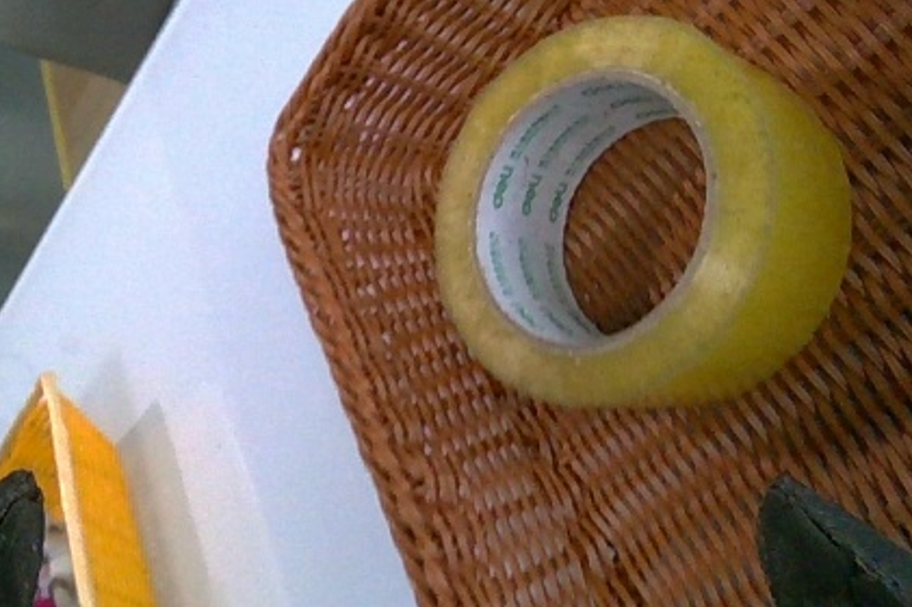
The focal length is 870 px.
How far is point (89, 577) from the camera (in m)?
0.484
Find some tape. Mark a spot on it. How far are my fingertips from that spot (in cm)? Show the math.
Where the fingertips would meet: pixel (396, 498), depth ~ 10.0 cm
Tape: pixel (750, 300), depth ~ 21.0 cm
Forward = object depth - fingertip depth = 21.0 - 10.0 = 11.0 cm
Right of the fingertips ~ 9.5 cm
Down from the fingertips ~ -2.4 cm
Distance = sqrt(forward**2 + right**2 + down**2) = sqrt(11.0**2 + 9.5**2 + (-2.4)**2) = 14.7 cm
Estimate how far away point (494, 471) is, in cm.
29.6
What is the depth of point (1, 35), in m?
1.176
